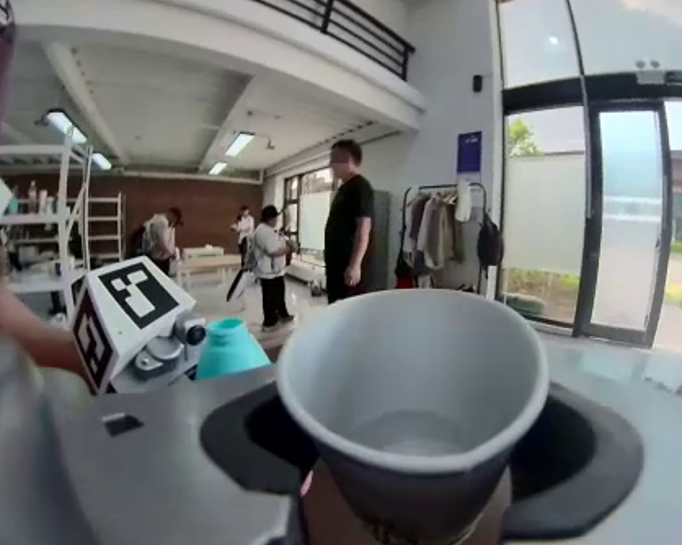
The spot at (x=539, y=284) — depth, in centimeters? It's roughly 197.2 cm from the lens.
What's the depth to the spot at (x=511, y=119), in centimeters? Approximately 188.9 cm.
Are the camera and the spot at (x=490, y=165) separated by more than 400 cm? no
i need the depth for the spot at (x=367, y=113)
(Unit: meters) Roughly 2.400 m.
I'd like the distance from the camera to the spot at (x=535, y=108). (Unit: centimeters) The camera is 161.6 cm from the spot at (x=535, y=108).
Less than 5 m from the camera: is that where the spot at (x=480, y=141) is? yes
